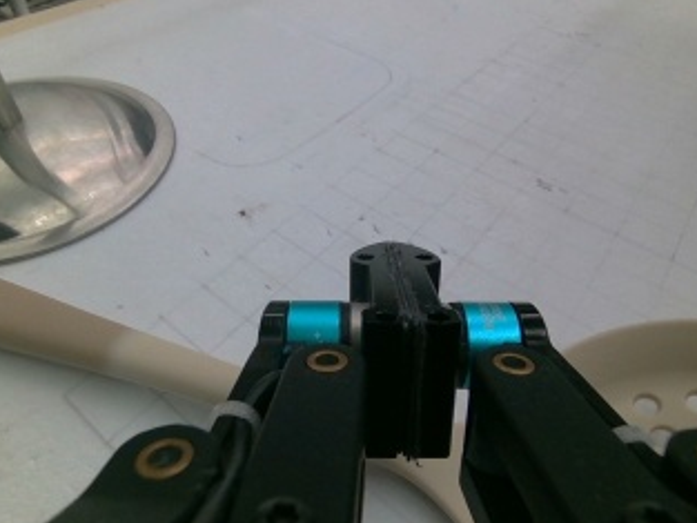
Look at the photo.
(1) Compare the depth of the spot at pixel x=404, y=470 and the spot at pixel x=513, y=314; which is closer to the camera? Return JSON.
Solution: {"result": "spot at pixel x=513, y=314"}
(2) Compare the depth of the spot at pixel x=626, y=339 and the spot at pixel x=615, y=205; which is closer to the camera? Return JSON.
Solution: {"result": "spot at pixel x=626, y=339"}
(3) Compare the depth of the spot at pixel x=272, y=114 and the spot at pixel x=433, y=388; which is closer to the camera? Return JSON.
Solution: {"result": "spot at pixel x=433, y=388"}
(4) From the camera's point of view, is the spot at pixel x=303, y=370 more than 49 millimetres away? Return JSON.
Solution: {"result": true}
